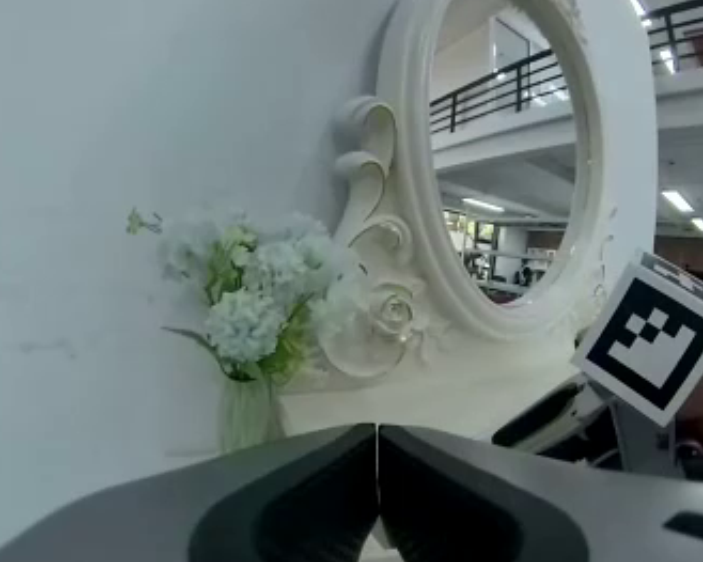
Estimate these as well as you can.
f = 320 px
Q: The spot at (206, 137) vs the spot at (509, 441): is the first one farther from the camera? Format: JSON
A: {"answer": true}
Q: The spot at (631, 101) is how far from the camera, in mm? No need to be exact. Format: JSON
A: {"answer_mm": 657}
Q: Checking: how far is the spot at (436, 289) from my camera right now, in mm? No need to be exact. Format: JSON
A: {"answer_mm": 391}
